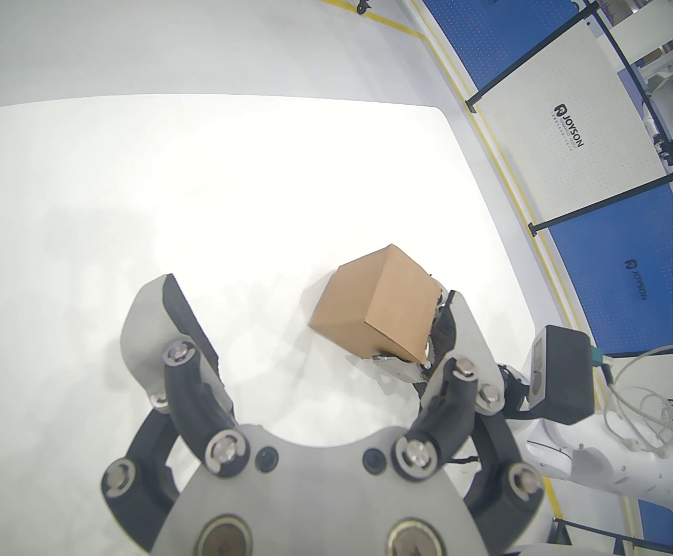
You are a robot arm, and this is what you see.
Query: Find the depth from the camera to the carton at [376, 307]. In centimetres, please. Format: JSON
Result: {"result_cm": 20.8}
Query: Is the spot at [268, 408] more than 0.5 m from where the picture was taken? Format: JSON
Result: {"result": false}
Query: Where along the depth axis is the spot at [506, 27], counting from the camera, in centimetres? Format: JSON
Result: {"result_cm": 195.4}
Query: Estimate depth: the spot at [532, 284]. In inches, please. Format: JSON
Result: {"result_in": 89.9}
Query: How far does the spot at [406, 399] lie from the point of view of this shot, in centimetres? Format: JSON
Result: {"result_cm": 31.3}
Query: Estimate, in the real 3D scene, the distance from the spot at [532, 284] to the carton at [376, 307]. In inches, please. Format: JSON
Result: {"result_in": 111.9}
